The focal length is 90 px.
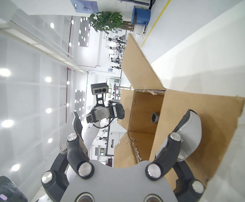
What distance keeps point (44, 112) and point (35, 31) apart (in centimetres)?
312.5

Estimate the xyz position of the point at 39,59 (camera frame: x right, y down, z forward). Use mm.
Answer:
(-3292, -1697, 3596)

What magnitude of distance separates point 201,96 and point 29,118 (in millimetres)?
4734

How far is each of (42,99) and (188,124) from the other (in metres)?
5.03

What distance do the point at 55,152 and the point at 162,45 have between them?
19.872 feet

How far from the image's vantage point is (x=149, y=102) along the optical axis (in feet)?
1.60

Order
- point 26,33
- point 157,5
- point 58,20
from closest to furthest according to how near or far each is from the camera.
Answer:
1. point 157,5
2. point 26,33
3. point 58,20

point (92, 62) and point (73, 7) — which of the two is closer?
point (73, 7)

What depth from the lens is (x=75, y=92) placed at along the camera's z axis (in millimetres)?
5738

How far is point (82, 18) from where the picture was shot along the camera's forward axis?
15.744 feet

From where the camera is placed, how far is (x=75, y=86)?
19.028ft

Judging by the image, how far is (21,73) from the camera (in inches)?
117.42

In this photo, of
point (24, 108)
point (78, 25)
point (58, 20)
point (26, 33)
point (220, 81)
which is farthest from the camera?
point (78, 25)

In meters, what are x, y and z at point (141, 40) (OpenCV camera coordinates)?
(0.750, -2.258, 3.383)

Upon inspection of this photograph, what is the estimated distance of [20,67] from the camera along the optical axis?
2903 millimetres

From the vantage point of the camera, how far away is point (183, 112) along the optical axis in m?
0.16

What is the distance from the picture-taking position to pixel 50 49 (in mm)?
3426

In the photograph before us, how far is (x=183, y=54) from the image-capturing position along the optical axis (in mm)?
356

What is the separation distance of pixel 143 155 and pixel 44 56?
5.22 meters

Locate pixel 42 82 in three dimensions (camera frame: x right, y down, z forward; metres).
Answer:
(-3.279, -0.796, 3.799)

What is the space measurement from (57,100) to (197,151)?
5.58m

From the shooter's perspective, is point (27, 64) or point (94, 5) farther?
point (27, 64)

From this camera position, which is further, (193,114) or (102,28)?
(102,28)
